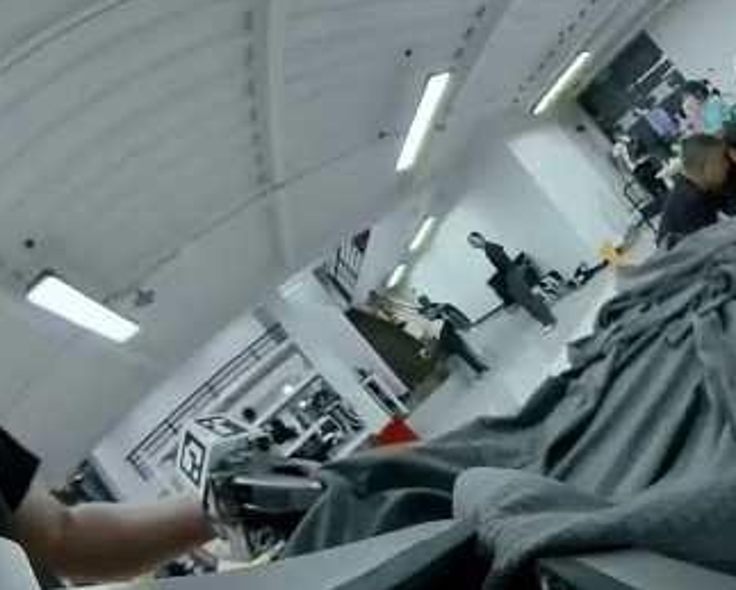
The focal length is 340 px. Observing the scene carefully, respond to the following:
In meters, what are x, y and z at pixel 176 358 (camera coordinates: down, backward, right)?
(0.694, -4.193, -2.360)

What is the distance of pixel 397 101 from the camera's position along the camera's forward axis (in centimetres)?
336.6

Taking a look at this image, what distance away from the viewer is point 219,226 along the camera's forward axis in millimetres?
3097

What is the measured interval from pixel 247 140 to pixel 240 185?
48.8 cm

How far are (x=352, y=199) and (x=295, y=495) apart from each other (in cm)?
452.2

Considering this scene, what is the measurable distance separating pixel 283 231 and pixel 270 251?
778 millimetres

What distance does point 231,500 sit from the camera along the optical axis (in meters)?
0.328

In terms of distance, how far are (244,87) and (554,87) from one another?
157.27 inches

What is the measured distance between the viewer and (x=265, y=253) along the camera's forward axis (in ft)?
14.278

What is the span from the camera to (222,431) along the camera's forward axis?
377 mm

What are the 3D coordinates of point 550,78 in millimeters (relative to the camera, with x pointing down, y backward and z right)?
(-3250, -4185, 2347)

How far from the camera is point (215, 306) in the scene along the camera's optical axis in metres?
4.372

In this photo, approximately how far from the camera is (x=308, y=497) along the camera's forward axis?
30.1 centimetres

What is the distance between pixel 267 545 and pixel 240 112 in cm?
268.0

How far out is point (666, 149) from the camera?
237.1 centimetres

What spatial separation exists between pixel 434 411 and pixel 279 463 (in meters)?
4.126

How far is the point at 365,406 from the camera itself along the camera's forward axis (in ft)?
12.847

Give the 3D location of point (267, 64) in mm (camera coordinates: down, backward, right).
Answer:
(-1304, -1916, -631)
